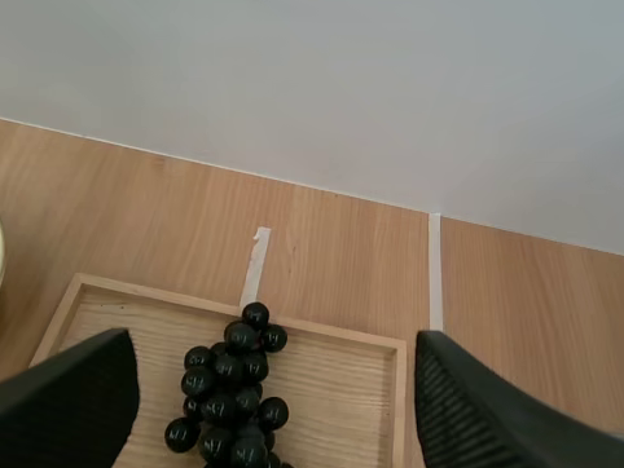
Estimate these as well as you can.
Determine whether pixel [417, 268] is located at a distance greater than 69 cm from the camera. Reply YES or NO.

NO

Determine whether pixel [615, 305] is located at a distance greater than 80 cm from the camera. Reply YES or NO.

NO

Determine whether pixel [372, 334] is located at a distance greater than 22 cm from the camera. Reply YES or NO.

YES

Determine whether pixel [89, 21] is located at a distance greater than 27 cm from the camera. Reply YES or NO.

YES

Determine whether pixel [536, 89] is located at a distance greater than 15 cm from the camera. Reply YES or NO.

YES

